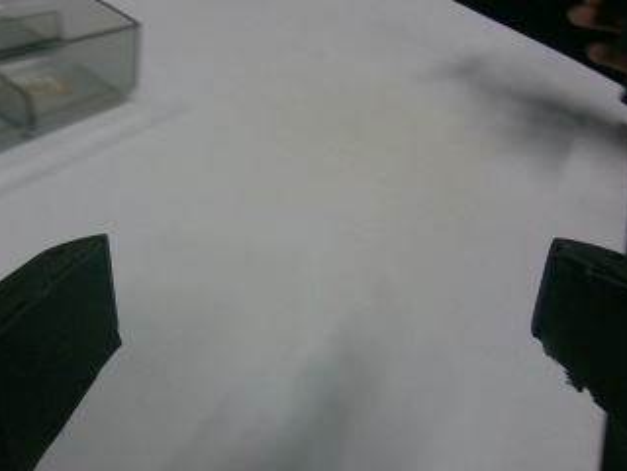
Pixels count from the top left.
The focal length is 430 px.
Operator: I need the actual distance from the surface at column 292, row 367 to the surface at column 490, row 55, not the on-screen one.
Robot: 447 millimetres
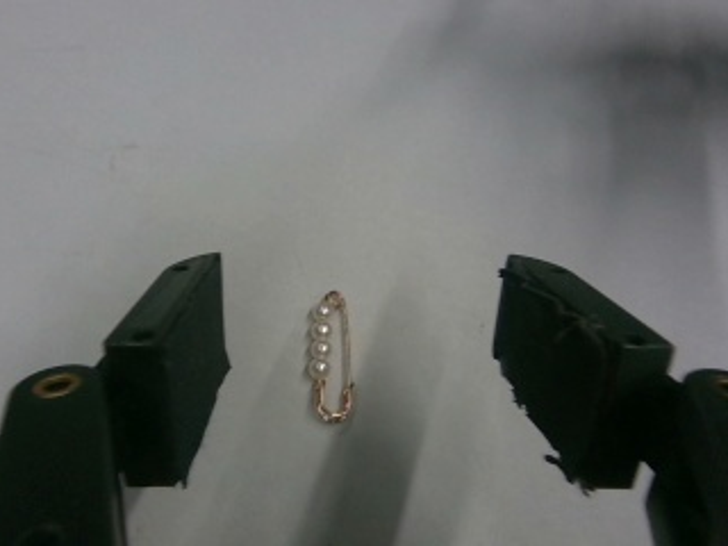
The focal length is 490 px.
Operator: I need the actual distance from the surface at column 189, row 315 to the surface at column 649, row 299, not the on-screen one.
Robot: 152 millimetres
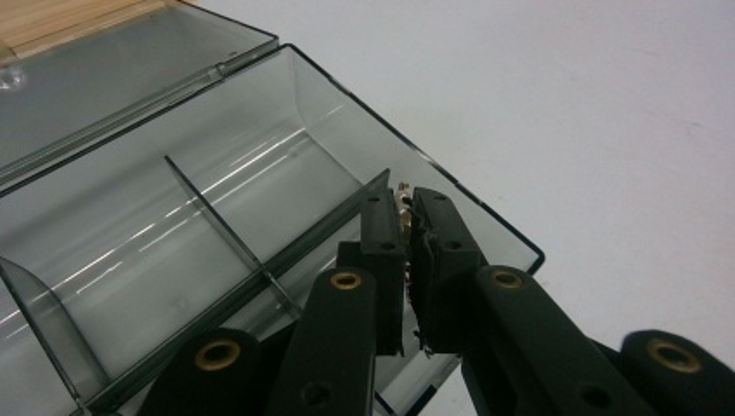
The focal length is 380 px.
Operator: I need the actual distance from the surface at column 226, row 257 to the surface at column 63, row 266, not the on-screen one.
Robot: 59 millimetres
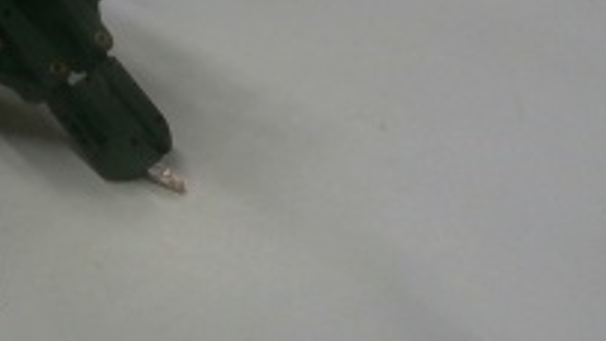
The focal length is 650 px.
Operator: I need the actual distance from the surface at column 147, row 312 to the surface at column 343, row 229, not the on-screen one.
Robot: 73 millimetres
